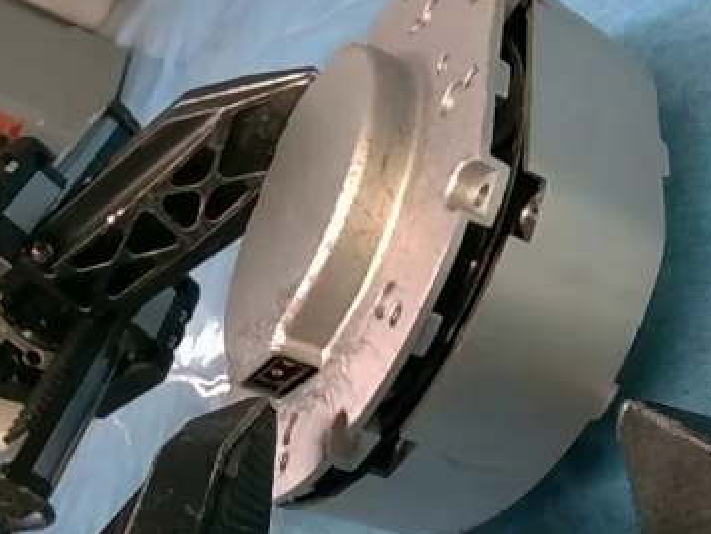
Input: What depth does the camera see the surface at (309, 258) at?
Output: It's about 11.4 cm away.
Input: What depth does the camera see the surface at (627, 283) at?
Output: It's about 10.3 cm away.
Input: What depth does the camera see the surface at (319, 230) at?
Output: It's about 11.4 cm away.
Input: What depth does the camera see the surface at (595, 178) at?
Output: It's about 10.4 cm away.
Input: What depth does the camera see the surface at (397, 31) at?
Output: It's about 13.9 cm away.
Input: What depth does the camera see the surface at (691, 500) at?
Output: It's about 8.2 cm away.
